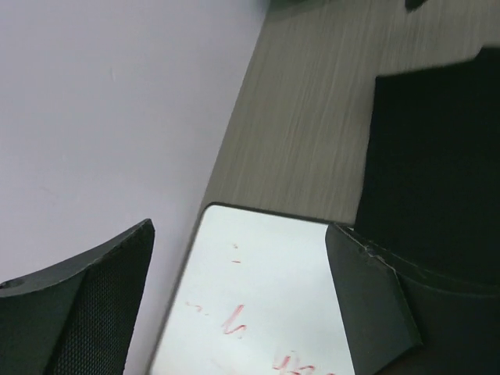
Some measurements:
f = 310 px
<question>L/R offset to the black cloth at [430, 207] from the tips? Roughly is fine. Tell me briefly.</question>
<answer>Close to 7 inches to the right.</answer>
<question>How far from the tips of my gripper is the white board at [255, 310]? Roughly is fine. Tell me briefly.</question>
<answer>Looks like 10 inches.</answer>
